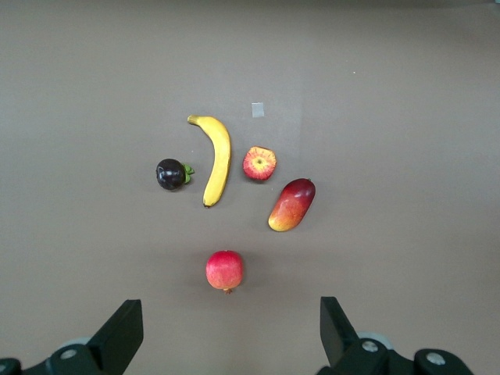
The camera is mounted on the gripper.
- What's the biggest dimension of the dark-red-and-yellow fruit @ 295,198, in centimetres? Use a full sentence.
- The real-world length of the dark-red-and-yellow fruit @ 295,198 comes to approximately 11.5 centimeters.
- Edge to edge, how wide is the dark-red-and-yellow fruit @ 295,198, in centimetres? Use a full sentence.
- The span of the dark-red-and-yellow fruit @ 295,198 from edge to edge is 6.1 centimeters.
